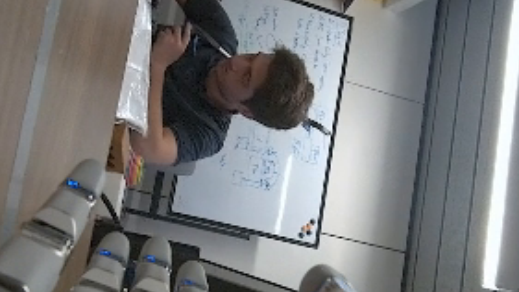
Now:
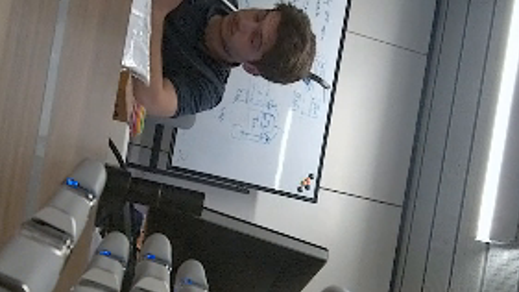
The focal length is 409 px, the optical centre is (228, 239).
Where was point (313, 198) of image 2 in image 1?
[314, 244]
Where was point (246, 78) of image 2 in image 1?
[246, 126]
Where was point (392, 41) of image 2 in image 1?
[390, 91]
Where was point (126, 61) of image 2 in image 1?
[122, 113]
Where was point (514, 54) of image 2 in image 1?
[510, 103]
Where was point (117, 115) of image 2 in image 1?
[111, 166]
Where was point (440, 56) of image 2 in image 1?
[436, 105]
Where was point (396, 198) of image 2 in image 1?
[398, 244]
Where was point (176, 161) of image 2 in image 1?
[176, 207]
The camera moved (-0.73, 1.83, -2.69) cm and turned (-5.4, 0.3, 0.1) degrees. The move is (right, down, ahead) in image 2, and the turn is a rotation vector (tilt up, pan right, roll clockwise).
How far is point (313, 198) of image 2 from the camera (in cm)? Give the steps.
In image 1: (314, 244)
Lens distortion: small
Without the rotation = (314, 244) rotated by (5.4, -0.3, -0.1) degrees = (312, 205)
Disparity in y = 205 - 198 = 7 px, too small to triangulate
Estimated depth ~ 210.2 cm
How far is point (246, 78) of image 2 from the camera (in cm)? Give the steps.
In image 1: (246, 126)
Lens distortion: small, but non-square pixels can throw off triangulation
Estimated depth ~ 203.2 cm
